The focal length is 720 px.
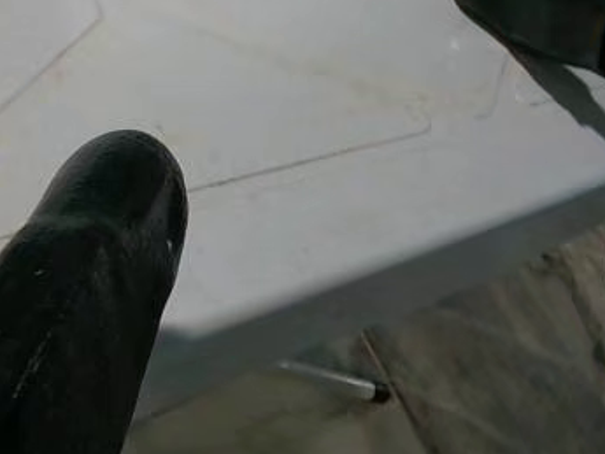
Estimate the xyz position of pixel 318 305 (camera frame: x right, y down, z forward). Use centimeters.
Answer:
(0.4, 1.7, 15.7)

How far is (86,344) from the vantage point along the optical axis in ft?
0.233

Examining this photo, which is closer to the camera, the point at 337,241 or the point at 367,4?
the point at 337,241

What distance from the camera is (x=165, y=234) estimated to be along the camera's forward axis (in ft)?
0.312

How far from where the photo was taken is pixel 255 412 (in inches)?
35.18

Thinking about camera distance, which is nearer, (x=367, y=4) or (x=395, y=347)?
(x=367, y=4)

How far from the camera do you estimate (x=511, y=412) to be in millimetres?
955

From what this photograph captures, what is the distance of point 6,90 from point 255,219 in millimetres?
64

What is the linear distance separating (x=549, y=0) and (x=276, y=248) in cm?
11.9

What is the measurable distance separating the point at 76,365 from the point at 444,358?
37.18 inches

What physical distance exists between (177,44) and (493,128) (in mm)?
90

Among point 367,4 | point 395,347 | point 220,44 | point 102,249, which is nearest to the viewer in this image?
point 102,249

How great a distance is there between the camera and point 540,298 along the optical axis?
3.487 feet

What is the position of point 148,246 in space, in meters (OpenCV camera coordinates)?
(-0.019, 0.002, 0.088)

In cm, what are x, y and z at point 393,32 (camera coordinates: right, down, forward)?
(2.8, -5.9, 21.1)

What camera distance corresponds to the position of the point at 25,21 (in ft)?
0.577

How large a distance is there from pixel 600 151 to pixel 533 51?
0.041m

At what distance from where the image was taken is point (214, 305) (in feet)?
0.480

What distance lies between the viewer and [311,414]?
2.964ft

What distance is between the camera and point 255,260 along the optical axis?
0.155 metres

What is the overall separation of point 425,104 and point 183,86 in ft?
0.220

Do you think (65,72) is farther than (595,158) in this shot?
No

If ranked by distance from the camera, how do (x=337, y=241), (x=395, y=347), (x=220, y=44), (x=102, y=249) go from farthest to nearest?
(x=395, y=347), (x=220, y=44), (x=337, y=241), (x=102, y=249)
